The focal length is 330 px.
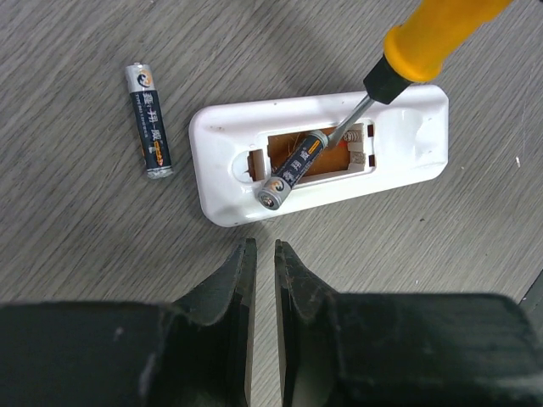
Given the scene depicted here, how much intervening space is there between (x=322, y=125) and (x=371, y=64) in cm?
5.5

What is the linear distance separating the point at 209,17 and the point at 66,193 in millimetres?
89

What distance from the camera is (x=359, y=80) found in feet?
0.54

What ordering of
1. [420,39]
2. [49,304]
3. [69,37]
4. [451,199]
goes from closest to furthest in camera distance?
[49,304]
[420,39]
[69,37]
[451,199]

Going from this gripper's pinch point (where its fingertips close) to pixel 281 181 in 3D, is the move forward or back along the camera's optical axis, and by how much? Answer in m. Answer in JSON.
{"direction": "back", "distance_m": 0.020}

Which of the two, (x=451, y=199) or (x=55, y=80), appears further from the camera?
(x=451, y=199)

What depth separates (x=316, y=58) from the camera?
0.506ft

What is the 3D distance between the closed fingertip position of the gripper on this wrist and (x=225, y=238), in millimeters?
19

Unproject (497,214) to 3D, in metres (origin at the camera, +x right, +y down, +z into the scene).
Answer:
(0.155, 0.006, 0.227)

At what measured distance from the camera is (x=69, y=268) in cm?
13.0

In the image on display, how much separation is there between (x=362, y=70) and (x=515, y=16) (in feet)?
0.38

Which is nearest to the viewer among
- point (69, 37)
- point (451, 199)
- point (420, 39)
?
point (420, 39)

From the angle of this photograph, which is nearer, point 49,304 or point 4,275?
point 49,304

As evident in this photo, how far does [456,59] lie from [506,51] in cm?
4.3

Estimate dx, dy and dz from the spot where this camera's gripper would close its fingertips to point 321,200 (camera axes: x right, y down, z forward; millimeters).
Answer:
(26, -20, 1)

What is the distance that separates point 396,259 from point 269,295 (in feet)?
0.27

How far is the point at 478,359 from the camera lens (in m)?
0.03

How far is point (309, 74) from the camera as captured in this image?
0.15m

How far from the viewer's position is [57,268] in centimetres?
12.8

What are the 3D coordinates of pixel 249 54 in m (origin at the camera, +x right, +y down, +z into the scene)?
(-0.010, -0.065, 0.142)

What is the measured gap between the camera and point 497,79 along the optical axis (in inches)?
8.00

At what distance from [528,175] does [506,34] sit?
97 mm

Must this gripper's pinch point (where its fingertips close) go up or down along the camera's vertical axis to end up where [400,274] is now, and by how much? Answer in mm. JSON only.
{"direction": "down", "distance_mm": 24}

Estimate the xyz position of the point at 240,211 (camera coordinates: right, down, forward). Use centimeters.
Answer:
(-1.3, 0.2, 13.3)

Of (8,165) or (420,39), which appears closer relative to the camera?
(420,39)

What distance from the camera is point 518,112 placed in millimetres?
217

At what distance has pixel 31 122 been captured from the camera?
117 millimetres
